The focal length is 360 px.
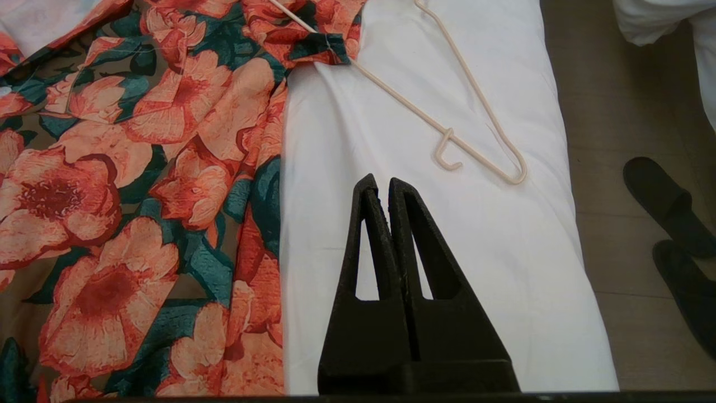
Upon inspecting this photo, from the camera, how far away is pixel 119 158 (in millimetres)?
284

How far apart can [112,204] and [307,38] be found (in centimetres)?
20.7

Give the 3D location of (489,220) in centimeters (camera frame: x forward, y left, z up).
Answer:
(26.3, -9.6, -1.3)

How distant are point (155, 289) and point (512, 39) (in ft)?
1.227

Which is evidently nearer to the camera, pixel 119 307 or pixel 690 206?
pixel 119 307

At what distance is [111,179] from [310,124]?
6.37 inches

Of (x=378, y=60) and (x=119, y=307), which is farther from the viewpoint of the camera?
(x=378, y=60)

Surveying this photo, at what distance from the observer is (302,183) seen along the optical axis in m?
0.273

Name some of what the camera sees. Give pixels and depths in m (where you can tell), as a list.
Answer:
- hanger (403, 101)
- shirt (140, 168): 0.281 m

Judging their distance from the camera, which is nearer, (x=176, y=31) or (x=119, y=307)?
(x=119, y=307)

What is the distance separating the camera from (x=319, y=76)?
0.321 m

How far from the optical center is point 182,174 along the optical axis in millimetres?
264

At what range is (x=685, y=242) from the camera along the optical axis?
0.807m

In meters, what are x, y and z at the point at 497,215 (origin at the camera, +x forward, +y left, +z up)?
(0.265, -0.102, -0.010)

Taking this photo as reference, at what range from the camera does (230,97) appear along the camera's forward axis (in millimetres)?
287

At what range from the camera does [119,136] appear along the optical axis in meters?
0.292

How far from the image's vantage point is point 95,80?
316 mm

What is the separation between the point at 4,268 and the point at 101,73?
0.182 metres
